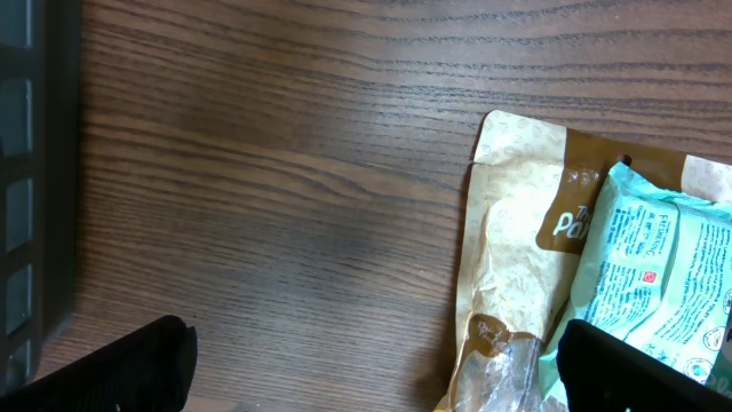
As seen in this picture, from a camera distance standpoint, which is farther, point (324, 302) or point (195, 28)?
point (324, 302)

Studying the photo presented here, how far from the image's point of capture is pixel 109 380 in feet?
0.22

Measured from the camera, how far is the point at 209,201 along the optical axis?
0.630 ft

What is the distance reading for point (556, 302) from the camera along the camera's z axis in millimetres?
195

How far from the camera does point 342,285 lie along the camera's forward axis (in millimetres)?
210

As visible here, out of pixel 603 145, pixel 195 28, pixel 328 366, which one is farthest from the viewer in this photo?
pixel 328 366

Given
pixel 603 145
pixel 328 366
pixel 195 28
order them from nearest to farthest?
pixel 195 28 < pixel 603 145 < pixel 328 366

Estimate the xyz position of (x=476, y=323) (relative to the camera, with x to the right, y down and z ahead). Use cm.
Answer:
(5.7, 6.1, 19.4)

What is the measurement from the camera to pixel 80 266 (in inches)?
7.83

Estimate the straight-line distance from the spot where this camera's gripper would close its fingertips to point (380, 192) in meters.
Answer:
0.11

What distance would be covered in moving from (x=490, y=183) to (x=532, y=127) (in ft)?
0.12

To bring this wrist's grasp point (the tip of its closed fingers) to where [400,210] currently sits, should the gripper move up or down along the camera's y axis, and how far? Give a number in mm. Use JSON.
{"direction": "up", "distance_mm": 32}

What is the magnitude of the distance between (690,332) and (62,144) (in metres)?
0.31

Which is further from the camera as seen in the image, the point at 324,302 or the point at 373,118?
the point at 324,302

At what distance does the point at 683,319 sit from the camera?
177 mm

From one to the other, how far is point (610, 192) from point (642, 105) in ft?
0.16

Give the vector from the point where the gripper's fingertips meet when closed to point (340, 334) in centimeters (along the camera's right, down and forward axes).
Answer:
(-1.5, 4.2, 12.4)

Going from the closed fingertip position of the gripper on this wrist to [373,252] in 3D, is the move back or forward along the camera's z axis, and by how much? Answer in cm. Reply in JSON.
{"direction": "forward", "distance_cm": 10.9}

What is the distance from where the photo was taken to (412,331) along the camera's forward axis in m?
0.22

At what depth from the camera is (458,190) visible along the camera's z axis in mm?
196

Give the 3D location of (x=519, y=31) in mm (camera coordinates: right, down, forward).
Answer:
(72, -83, 175)

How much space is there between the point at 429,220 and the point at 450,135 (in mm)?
46

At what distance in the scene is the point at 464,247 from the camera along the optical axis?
0.20 m

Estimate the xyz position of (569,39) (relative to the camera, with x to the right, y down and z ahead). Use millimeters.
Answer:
(97, -80, 177)

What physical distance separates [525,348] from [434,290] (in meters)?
0.06

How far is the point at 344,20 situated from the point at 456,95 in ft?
0.21

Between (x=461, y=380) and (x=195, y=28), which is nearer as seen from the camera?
(x=195, y=28)
